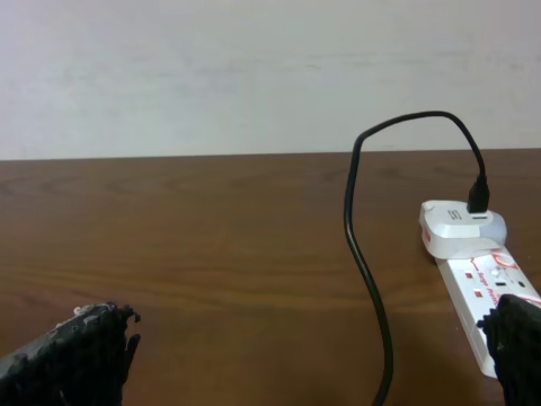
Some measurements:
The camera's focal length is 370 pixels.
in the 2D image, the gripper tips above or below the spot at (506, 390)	Above.
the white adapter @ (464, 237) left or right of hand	Right.
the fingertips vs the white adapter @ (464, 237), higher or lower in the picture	Lower.
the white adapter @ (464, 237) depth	32.7 centimetres.
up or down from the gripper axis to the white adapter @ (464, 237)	Down.
